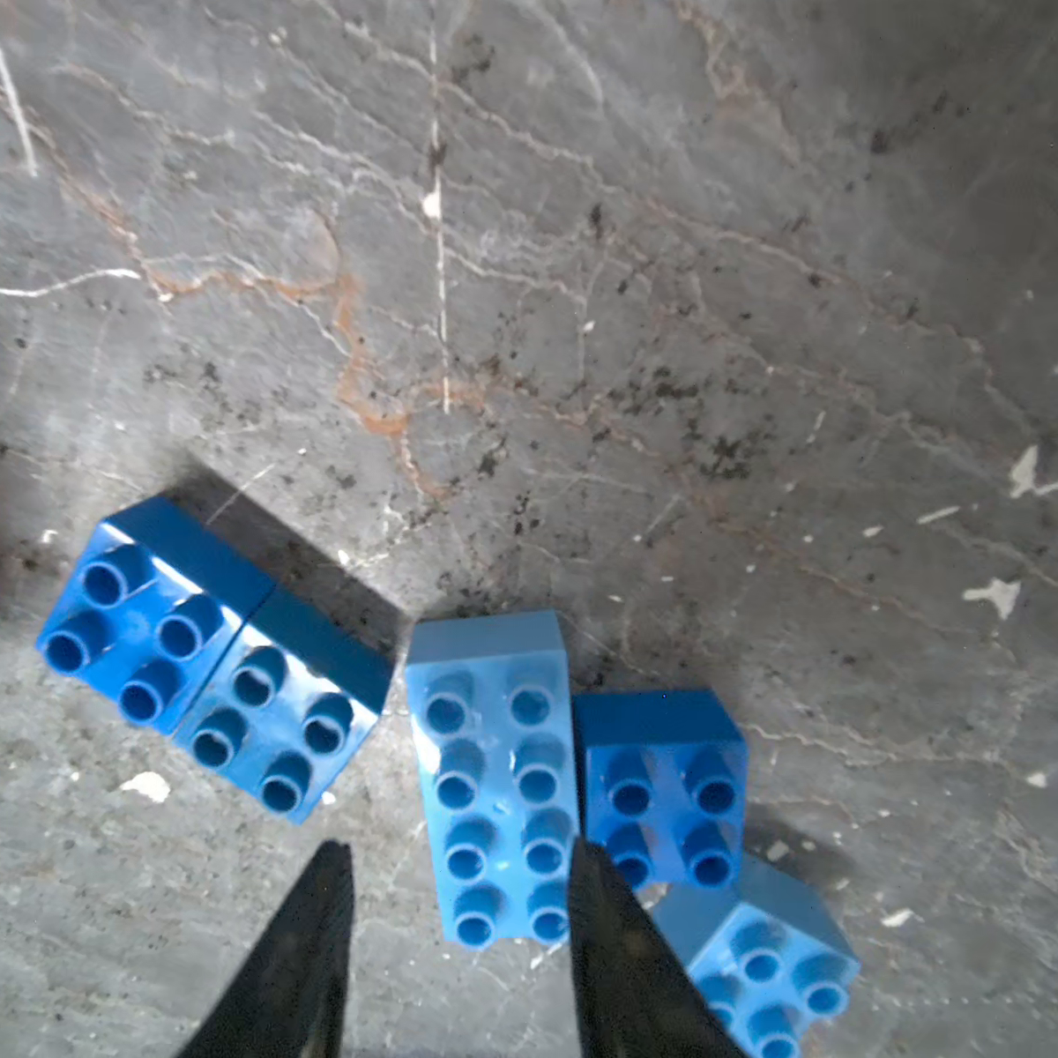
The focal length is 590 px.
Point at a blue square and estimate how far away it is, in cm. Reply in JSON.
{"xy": [663, 786], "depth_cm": 11.7}
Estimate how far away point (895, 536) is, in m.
0.124
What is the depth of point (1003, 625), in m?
0.128
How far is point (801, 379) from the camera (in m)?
0.116
